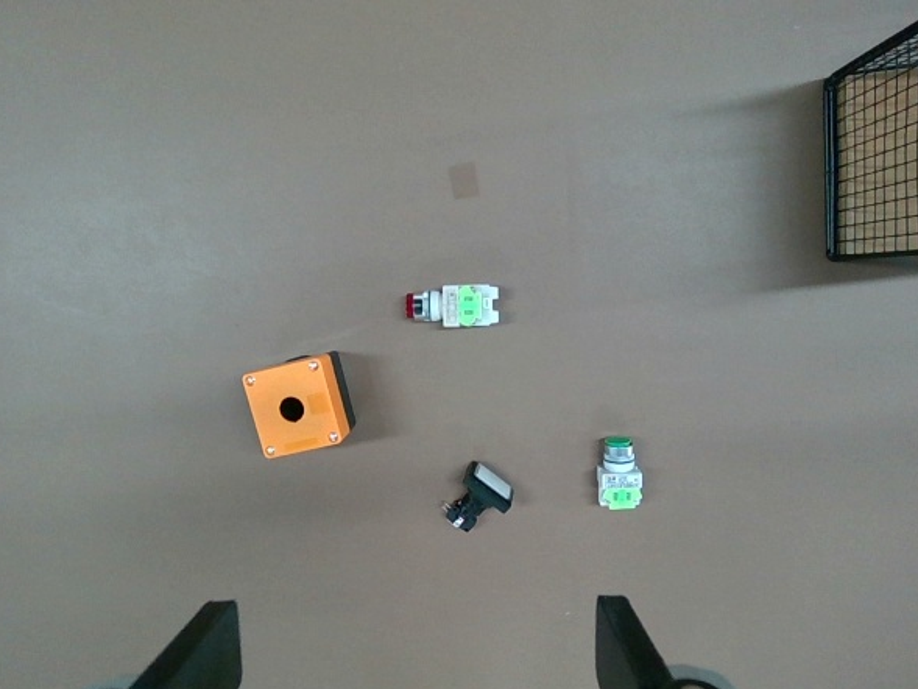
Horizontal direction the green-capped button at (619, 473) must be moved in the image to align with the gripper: left.
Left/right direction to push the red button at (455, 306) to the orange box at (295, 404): left.
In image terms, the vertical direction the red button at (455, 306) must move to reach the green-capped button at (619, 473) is down.
